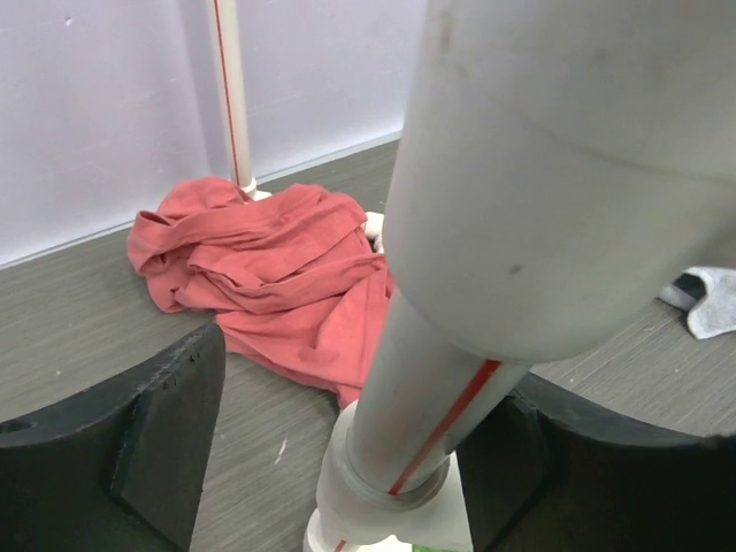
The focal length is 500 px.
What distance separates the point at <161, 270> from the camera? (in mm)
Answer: 506
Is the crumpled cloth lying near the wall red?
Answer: Yes, it's red.
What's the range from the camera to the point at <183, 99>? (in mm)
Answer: 537
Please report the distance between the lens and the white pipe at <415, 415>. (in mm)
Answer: 101
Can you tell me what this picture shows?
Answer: A close-up of white pipes with red stripes between two dark gripper fingers, with a crumpled red cloth on a grey wood-look floor by a pale wall.
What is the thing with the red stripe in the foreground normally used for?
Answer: It looks like a plastic pipe, which is normally used for carrying water.
